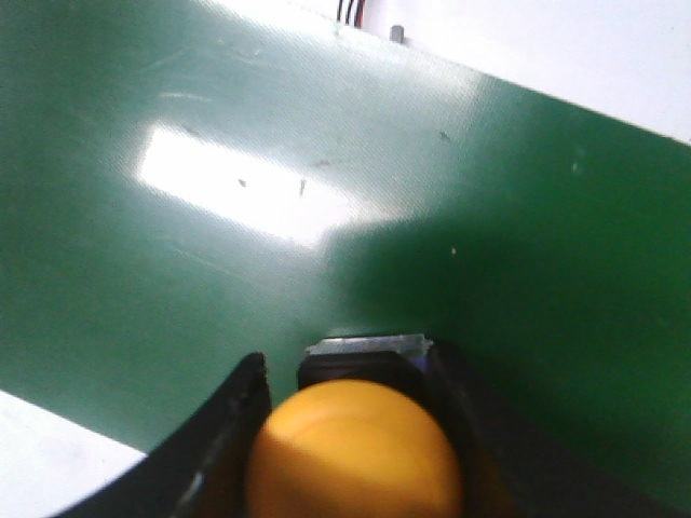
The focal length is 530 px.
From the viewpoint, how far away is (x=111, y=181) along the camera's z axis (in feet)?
0.562

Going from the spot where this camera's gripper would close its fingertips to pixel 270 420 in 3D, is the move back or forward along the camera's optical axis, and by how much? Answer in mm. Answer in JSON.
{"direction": "back", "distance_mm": 24}

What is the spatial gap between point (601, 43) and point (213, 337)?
197mm

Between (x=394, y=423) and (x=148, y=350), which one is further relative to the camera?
(x=148, y=350)

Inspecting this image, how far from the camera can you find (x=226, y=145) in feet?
0.551

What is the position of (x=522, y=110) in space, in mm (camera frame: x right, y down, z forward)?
(54, -41, 160)

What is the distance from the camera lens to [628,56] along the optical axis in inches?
8.84

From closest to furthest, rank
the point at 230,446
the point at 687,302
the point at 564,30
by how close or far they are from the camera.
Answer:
the point at 230,446 < the point at 687,302 < the point at 564,30

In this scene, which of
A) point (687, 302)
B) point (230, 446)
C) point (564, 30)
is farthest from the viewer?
point (564, 30)

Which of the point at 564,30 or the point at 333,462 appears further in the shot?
the point at 564,30

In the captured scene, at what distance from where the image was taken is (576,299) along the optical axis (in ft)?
0.523

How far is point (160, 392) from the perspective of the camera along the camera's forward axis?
17.0 cm

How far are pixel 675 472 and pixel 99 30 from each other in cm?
22.2

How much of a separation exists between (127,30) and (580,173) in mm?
147

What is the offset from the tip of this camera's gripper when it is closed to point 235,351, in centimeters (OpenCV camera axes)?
(-3.6, 0.1, 5.1)

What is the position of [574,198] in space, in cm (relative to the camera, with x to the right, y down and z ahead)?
(6.9, -1.4, 15.9)

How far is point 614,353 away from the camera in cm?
15.8

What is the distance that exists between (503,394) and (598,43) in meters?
0.157

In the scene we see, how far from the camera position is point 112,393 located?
171 millimetres

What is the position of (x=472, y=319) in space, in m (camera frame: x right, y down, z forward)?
(0.040, 0.022, 0.162)

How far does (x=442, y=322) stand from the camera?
0.162 metres

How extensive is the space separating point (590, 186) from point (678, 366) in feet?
0.192

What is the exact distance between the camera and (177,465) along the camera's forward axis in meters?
0.073

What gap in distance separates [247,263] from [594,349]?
4.24 inches

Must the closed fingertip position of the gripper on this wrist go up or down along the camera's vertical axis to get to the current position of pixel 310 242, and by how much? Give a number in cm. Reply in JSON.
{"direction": "up", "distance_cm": 3.3}

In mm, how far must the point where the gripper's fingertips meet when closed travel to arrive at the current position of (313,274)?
56

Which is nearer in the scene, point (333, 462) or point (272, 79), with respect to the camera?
point (333, 462)
